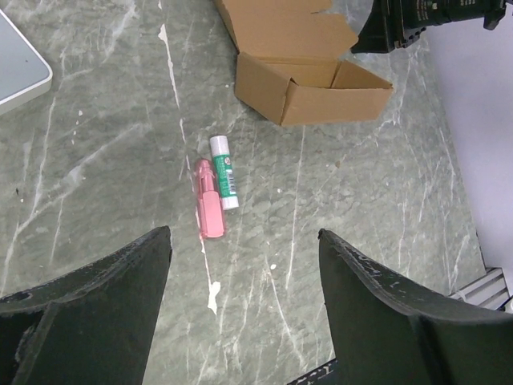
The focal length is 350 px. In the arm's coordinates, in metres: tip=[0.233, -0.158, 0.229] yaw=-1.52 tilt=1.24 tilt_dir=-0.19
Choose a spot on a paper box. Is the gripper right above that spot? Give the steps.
Paper box: at (304, 87)
Going straight down, the gripper lands at: (120, 264)
Gap right in the picture: about 0.127 m
Gap up in the picture: about 0.171 m
Picture right, in the arm's axes = (cos(yaw), sin(yaw)) = (cos(-1.52), sin(-1.52)) = (0.051, -0.999)
Picture up, in the arm's axes = (-sin(yaw), cos(yaw)) = (0.999, 0.051)
Move = gap right * picture right + gap up * picture up = 0.127 * (0.051, -0.999) + 0.171 * (0.999, 0.051) = (0.177, -0.118) m
Target = tip + move = (0.233, -0.158) + (0.177, -0.118) = (0.410, -0.276) m
Distance to move = sqrt(0.177^2 + (-0.118)^2) = 0.213 m
Lined up (within 0.02 m)? 0.213 >= 0.02, so no
